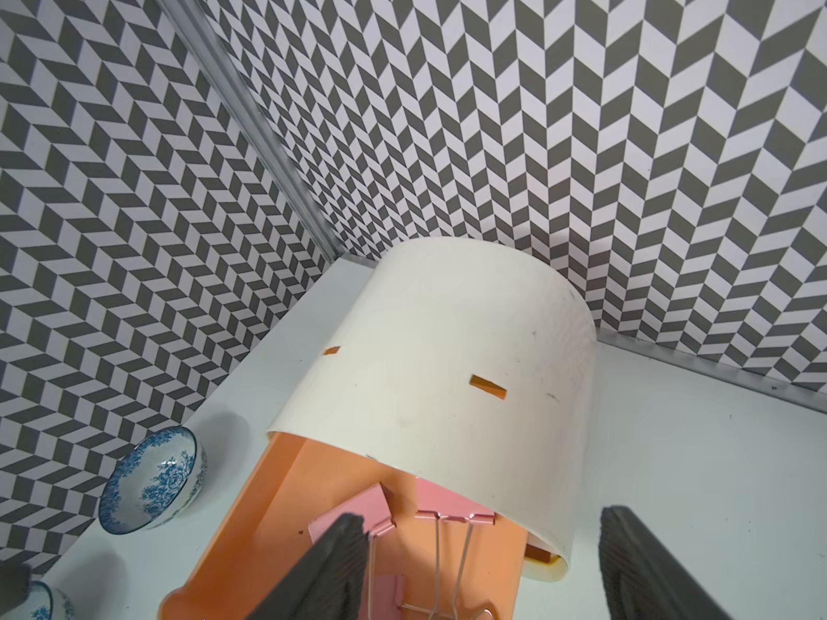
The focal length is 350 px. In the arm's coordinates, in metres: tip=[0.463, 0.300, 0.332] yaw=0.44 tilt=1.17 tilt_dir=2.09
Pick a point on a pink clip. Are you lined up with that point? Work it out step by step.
Pink clip: pixel (380, 525)
Spot straight below the gripper: (506, 580)
Error right in the picture ≈ -0.075 m
Error up in the picture ≈ 0.026 m
Picture right, in the arm's axes = (cos(yaw), sin(yaw)) = (cos(0.44), sin(0.44)) = (0.905, 0.426)
Picture up, in the arm's axes = (-sin(yaw), cos(yaw)) = (-0.426, 0.905)
Move = error right × picture right + error up × picture up = -0.075 × (0.905, 0.426) + 0.026 × (-0.426, 0.905) = (-0.079, -0.008) m
New position = tip + move = (0.463, 0.300) + (-0.079, -0.008) = (0.384, 0.292) m
Distance to move = √((-0.079)² + (-0.008)²) = 0.079 m
Lined up (within 0.02 m)? 0.079 ≥ 0.02, so no
